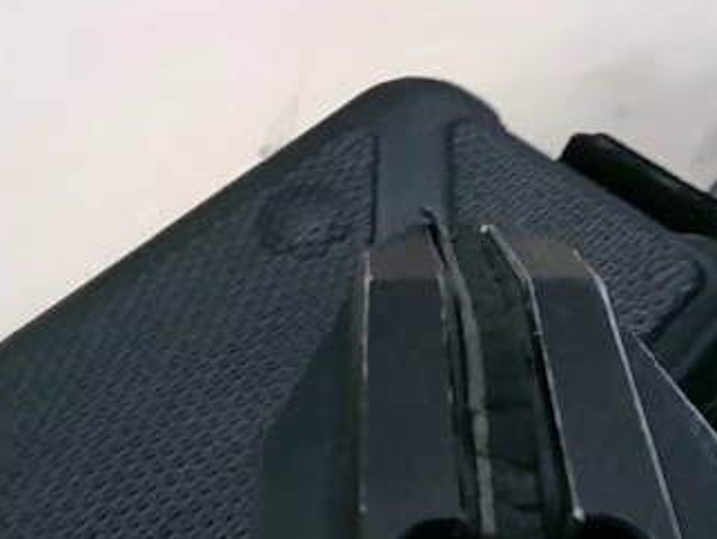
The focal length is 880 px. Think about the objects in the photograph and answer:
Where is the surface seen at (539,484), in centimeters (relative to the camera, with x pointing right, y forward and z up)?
(1.2, 5.9, -1.5)

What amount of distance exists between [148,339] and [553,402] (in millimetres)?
71

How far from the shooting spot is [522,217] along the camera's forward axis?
0.382 ft

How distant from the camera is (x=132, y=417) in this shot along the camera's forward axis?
0.11m

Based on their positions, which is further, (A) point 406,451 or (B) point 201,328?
(B) point 201,328

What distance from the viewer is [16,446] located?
11.4cm

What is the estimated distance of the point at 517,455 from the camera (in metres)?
0.06

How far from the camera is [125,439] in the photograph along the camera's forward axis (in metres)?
0.11

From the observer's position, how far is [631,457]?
0.192ft

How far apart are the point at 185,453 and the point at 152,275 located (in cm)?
3.1

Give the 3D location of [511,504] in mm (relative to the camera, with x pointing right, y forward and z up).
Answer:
(10, 58, -16)

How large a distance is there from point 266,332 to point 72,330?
0.03m

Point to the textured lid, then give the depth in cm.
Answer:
(63,500), 10.6 cm

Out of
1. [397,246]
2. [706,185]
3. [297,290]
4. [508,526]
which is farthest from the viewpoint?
[706,185]

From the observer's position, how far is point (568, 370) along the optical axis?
6.4 cm

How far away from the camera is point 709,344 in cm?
10.2

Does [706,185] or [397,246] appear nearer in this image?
[397,246]
